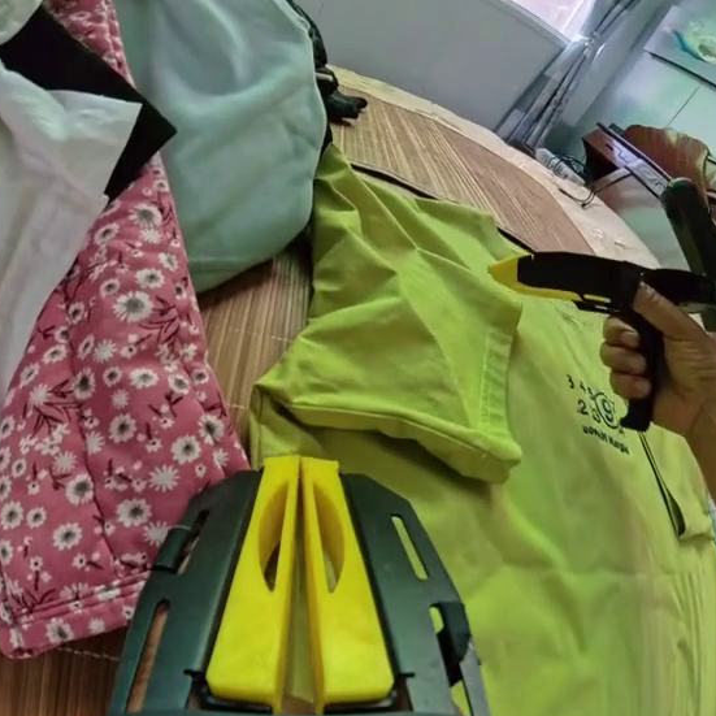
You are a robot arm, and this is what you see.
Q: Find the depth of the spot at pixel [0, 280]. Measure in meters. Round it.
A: It's roughly 0.13 m from the lens.
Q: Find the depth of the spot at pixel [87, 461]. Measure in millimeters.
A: Its depth is about 126 mm.
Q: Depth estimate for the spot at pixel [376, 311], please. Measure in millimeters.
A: Close to 292 mm.
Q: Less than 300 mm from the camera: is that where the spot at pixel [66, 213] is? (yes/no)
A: Yes
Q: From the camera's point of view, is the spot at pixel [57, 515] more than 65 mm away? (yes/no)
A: Yes
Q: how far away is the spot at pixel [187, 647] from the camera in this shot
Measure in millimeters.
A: It's roughly 48 mm from the lens.
